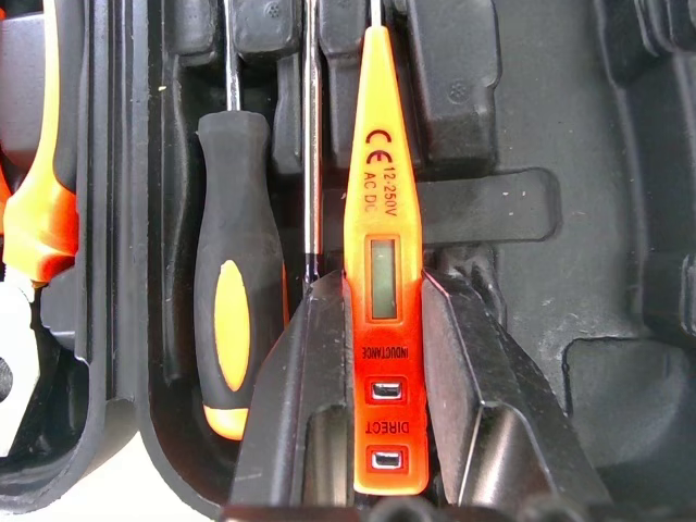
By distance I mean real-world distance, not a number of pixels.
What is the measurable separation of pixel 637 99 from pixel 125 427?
15.5 centimetres

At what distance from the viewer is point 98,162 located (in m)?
0.11

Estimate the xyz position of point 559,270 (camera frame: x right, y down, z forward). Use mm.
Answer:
(55, 3, 111)

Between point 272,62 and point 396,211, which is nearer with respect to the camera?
point 396,211

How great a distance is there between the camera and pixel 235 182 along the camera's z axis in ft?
0.35

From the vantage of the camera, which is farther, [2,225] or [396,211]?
[2,225]

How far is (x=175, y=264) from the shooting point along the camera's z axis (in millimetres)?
109

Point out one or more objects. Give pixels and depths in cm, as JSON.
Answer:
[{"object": "slim orange tester screwdriver", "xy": [376, 219], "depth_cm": 9.2}]

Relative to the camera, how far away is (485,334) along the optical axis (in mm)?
71

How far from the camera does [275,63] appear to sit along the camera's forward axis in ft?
0.37

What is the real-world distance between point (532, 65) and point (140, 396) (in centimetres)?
13.1

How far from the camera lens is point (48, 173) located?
0.369 feet

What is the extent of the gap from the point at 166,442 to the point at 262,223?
0.190 feet

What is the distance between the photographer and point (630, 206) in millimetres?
109

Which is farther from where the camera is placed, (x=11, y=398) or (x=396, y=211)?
(x=11, y=398)

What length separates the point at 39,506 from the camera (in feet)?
0.36

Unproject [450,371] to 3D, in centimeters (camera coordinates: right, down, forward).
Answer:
(1.7, 1.8, 6.9)

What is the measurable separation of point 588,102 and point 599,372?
0.229ft
